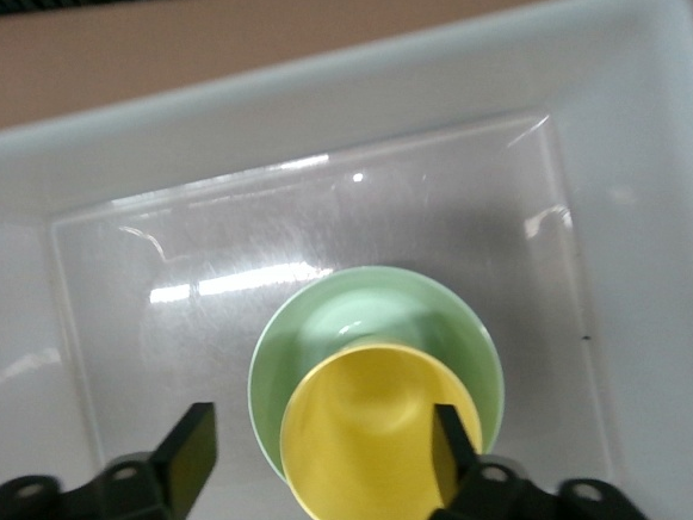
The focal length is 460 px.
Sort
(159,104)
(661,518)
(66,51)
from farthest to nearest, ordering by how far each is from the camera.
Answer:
(66,51)
(661,518)
(159,104)

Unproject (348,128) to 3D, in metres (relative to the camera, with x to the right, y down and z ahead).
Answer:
(0.001, -0.064, 0.227)

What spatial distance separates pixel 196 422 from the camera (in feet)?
0.460

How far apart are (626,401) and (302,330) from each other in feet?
0.598

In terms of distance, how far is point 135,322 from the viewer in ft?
0.875

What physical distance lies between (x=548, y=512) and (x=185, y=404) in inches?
8.50

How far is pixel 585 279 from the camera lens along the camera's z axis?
0.254 m

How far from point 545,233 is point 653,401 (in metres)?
0.100

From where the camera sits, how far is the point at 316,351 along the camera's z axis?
0.837 feet

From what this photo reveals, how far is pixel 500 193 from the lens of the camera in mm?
255

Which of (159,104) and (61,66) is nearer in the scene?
(159,104)

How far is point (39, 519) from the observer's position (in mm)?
99

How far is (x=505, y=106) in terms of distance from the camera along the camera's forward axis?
244mm

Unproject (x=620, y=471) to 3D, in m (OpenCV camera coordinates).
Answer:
(0.154, 0.119, 0.254)

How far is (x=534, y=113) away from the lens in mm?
252

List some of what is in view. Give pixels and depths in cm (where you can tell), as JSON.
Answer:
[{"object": "mint-green bowl", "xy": [360, 314], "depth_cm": 25.4}, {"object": "yellow cup", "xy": [372, 452], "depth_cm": 23.0}, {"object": "clear box", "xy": [326, 117]}]

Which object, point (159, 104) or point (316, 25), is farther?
point (316, 25)

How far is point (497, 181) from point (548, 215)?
3.3cm
